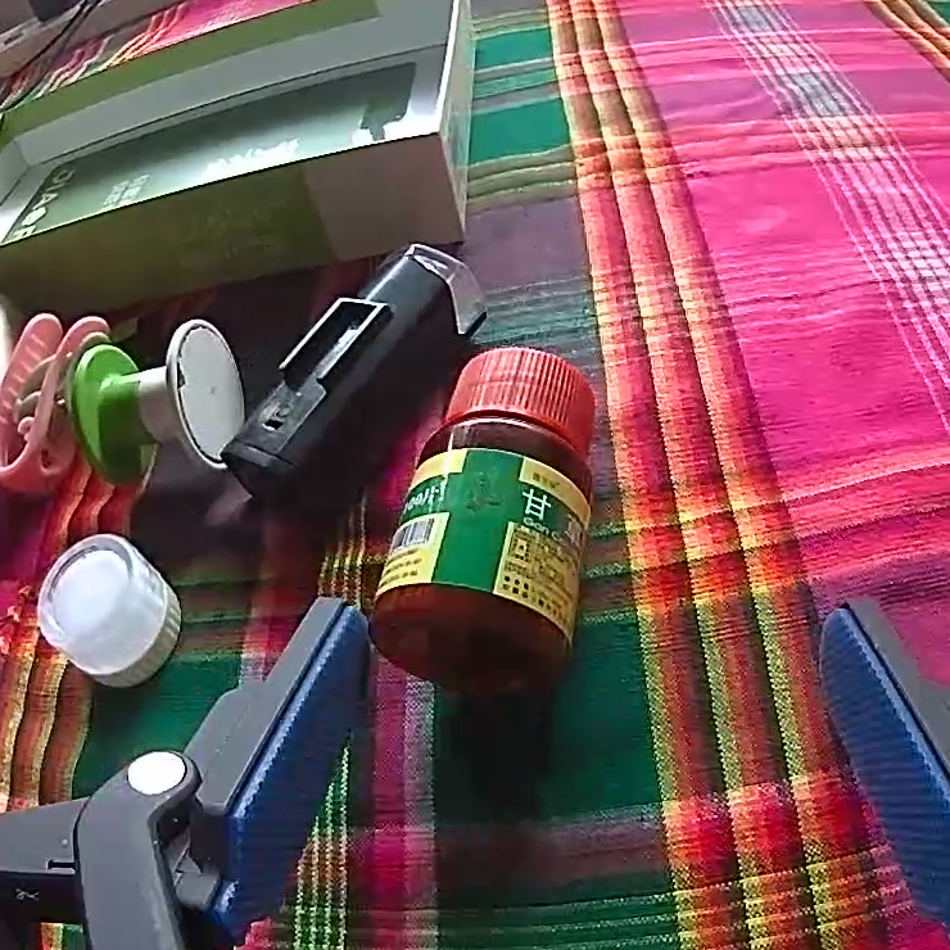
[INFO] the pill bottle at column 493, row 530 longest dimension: 6.1cm
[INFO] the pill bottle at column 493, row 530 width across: 3.0cm
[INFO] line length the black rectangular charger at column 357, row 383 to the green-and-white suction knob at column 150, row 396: 4.8cm
